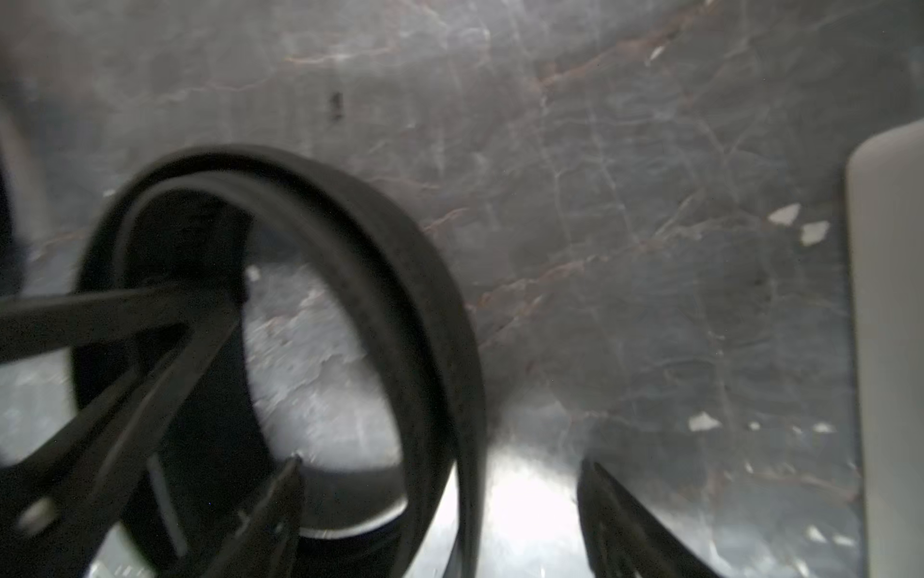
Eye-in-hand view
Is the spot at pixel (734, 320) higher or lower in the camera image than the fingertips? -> In the camera image, the spot at pixel (734, 320) appears higher than the fingertips.
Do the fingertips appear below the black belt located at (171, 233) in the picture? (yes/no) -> Yes.
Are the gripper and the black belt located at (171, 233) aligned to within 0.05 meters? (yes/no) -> No
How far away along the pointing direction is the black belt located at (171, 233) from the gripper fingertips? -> Close to 3.5 centimeters.
